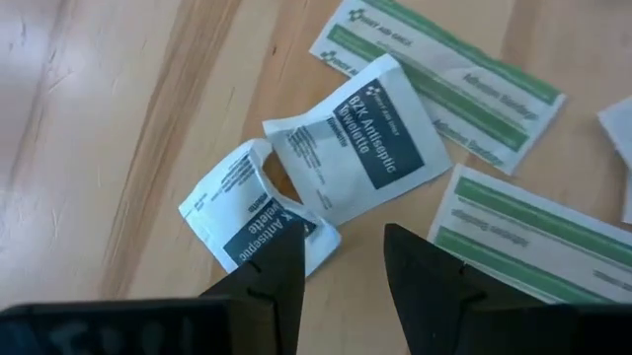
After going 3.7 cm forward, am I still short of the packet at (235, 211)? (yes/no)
No

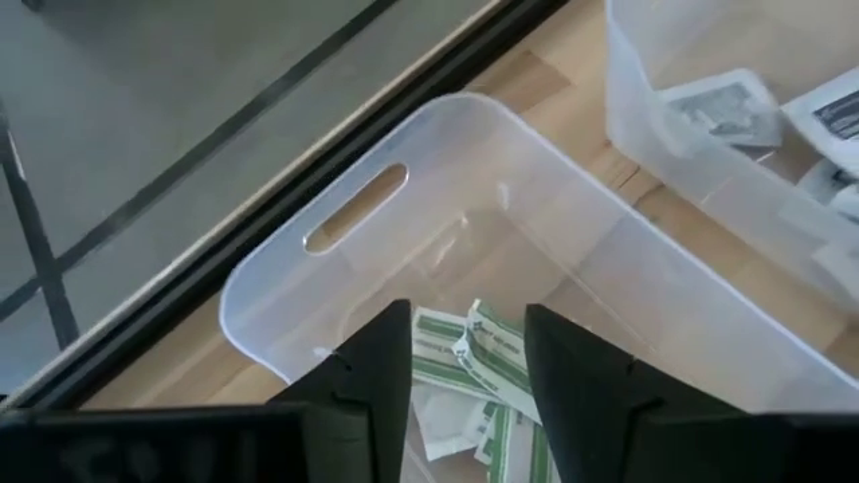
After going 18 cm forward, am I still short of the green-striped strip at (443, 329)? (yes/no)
No

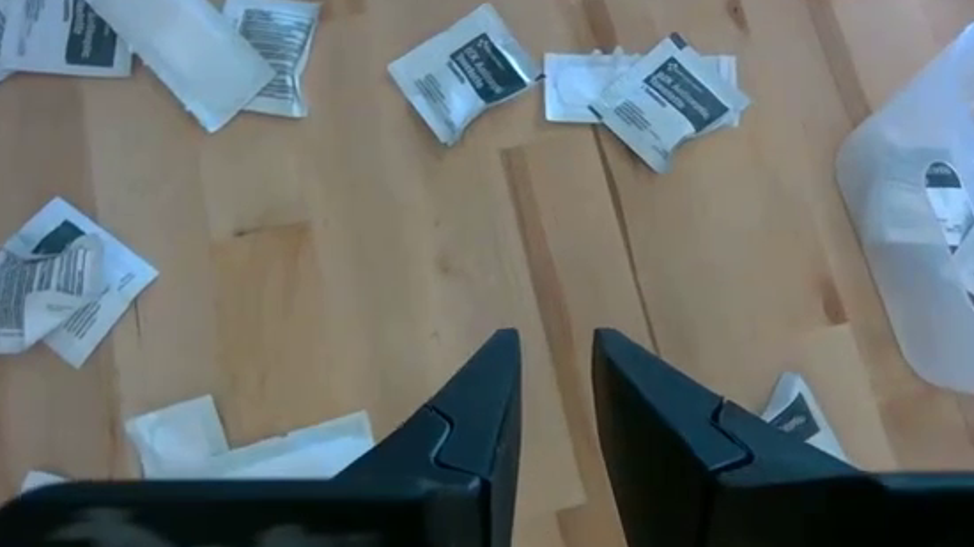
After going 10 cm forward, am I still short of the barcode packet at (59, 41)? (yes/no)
Yes

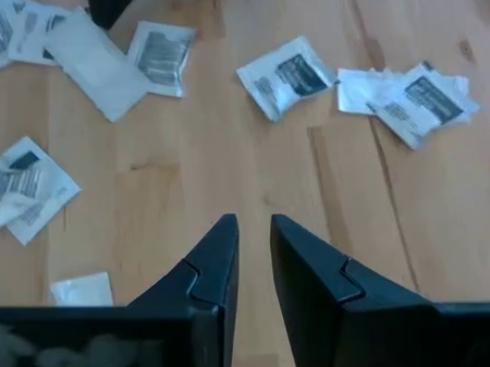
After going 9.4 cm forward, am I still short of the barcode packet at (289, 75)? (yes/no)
Yes

